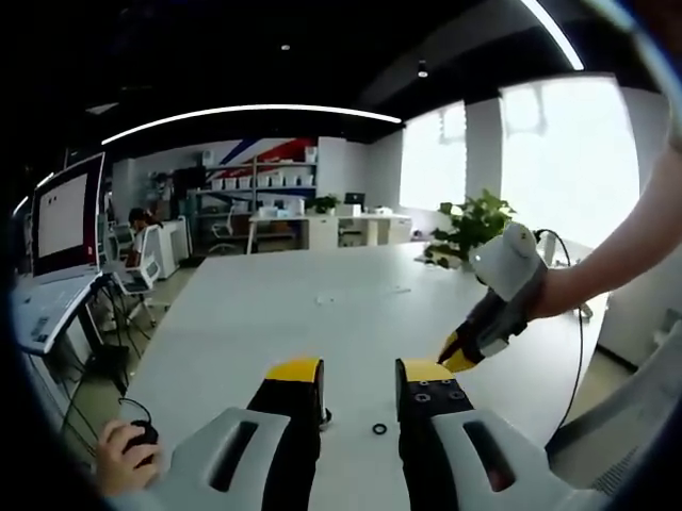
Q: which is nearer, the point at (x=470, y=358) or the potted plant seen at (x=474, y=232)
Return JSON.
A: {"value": "point at (x=470, y=358)"}
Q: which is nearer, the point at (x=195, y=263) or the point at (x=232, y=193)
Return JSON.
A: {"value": "point at (x=195, y=263)"}
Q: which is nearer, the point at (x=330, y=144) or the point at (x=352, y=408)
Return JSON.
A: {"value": "point at (x=352, y=408)"}
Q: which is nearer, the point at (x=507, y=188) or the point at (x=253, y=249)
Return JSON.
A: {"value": "point at (x=507, y=188)"}
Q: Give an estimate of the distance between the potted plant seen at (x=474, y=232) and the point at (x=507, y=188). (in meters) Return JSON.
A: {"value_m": 2.06}
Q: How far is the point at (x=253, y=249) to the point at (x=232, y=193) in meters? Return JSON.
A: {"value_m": 2.12}
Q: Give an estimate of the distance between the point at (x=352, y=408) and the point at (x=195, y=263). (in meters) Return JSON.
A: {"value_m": 4.04}
